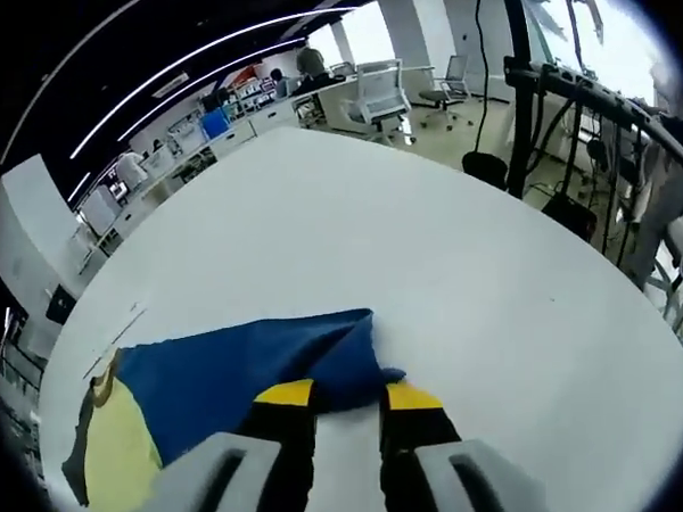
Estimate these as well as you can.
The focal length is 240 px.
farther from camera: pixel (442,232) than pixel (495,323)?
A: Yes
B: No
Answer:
A
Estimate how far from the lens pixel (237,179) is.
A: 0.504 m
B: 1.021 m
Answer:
A
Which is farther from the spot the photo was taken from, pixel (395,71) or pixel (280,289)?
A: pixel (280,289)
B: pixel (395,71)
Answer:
B
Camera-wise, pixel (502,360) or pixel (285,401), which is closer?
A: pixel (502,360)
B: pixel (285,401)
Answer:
B
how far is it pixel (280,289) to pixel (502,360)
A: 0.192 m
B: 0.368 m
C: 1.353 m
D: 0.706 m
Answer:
A
